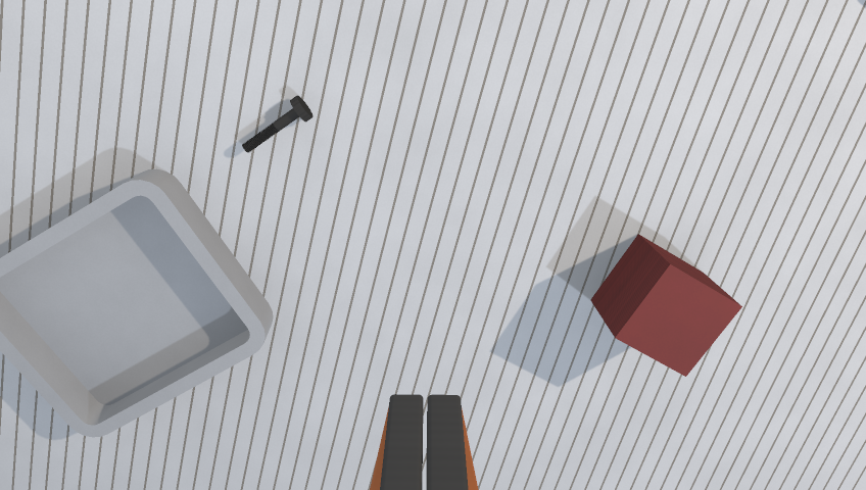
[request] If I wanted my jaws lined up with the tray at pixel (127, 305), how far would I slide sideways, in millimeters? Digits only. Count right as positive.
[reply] -153
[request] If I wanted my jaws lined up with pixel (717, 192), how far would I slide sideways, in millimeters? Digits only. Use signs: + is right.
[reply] 146
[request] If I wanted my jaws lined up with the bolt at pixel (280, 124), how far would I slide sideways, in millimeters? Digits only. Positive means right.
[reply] -68
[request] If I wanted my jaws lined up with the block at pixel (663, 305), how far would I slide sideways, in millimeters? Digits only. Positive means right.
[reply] 109
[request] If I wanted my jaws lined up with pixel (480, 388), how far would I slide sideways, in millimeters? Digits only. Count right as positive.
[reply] 29
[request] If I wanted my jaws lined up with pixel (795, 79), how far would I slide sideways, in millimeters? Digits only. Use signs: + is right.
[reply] 175
